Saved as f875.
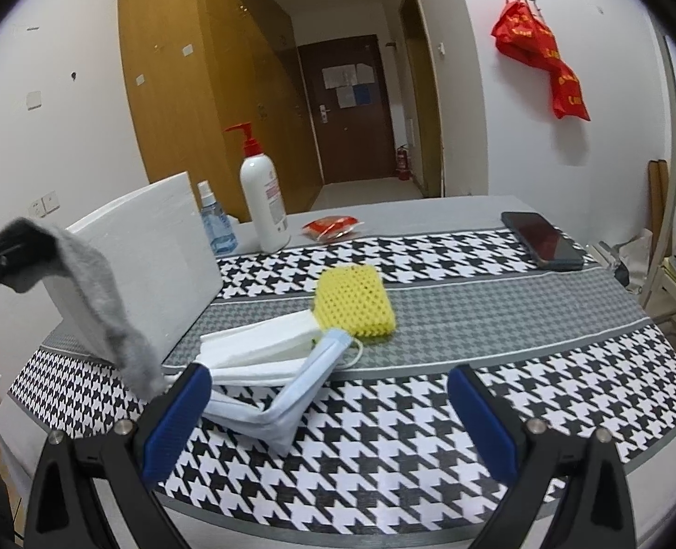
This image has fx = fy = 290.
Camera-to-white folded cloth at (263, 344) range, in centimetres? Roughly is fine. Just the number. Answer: 23
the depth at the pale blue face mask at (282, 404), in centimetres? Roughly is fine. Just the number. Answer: 15
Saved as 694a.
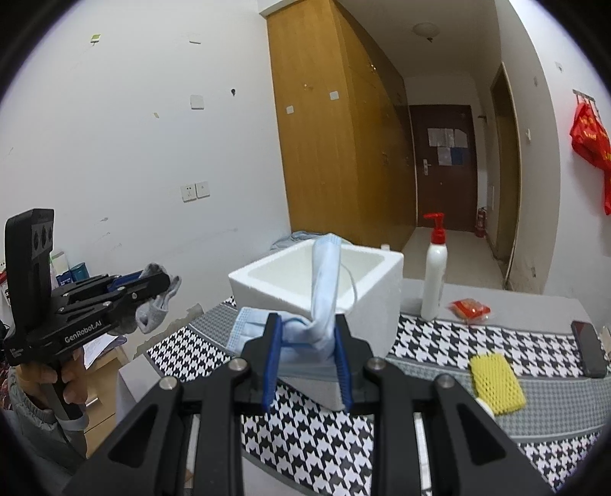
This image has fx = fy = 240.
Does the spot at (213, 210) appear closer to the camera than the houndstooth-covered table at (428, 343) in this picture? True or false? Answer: false
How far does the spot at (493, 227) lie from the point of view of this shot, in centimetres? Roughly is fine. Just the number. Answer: 228
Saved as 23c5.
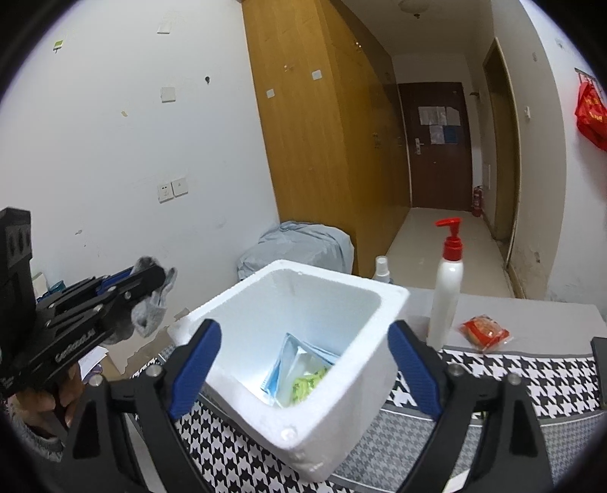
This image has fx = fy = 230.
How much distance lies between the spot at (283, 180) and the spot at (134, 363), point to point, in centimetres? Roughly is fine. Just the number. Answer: 145
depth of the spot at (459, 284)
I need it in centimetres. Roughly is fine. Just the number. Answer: 25
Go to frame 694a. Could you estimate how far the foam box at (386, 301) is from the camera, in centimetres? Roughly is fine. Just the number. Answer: 28
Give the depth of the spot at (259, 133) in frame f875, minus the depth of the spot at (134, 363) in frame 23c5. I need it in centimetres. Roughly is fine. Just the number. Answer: 91
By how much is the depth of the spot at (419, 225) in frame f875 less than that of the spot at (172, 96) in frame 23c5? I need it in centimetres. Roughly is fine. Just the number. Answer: 42
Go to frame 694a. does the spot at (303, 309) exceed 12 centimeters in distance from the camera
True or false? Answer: true
